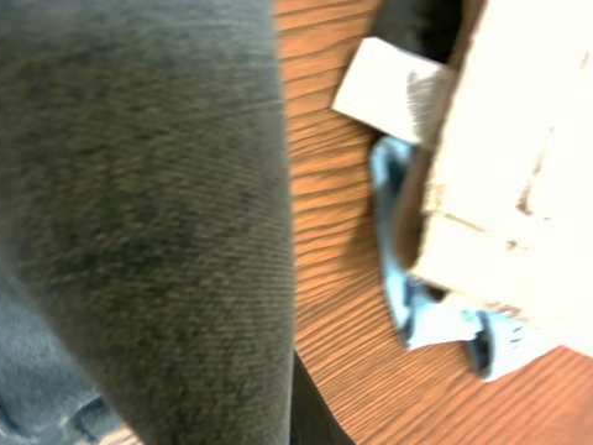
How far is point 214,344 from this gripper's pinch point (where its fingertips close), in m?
0.018

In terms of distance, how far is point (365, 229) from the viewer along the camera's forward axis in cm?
22.1

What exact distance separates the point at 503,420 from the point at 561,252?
0.594 feet

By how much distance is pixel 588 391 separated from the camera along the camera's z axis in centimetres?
35.7

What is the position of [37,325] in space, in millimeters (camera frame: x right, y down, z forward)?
(-91, 37, 132)

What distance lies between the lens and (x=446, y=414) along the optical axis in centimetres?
26.9

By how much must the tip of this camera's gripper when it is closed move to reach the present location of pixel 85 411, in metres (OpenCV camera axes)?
(-0.071, 0.038, 0.051)

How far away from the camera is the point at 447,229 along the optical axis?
17.3cm

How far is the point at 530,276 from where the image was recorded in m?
0.178

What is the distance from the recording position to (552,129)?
0.575ft

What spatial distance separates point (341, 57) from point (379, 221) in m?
0.087

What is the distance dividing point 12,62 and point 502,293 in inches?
7.35

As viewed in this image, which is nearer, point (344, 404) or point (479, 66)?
point (479, 66)

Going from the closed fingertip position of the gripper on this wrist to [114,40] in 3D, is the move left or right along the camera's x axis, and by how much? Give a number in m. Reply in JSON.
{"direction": "left", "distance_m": 0.030}

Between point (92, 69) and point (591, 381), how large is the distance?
1.408ft

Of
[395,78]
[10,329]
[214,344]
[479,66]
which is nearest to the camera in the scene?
[214,344]

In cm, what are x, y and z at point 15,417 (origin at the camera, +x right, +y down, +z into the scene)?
(-10.3, 7.2, 13.6)

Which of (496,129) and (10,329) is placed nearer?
(10,329)

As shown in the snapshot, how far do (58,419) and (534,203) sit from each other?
0.684ft

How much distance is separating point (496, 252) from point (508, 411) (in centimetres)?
18.9

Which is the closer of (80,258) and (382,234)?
(80,258)

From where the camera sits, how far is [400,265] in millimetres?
183

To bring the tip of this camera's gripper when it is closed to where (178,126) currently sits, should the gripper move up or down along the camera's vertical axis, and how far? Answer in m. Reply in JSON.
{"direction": "up", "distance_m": 0.056}

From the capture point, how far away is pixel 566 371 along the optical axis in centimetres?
33.7

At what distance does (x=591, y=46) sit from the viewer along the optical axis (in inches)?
6.73

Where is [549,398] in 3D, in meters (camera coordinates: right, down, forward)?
(0.193, 0.135, 0.328)

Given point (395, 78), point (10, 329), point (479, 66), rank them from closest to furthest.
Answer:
point (10, 329) → point (479, 66) → point (395, 78)
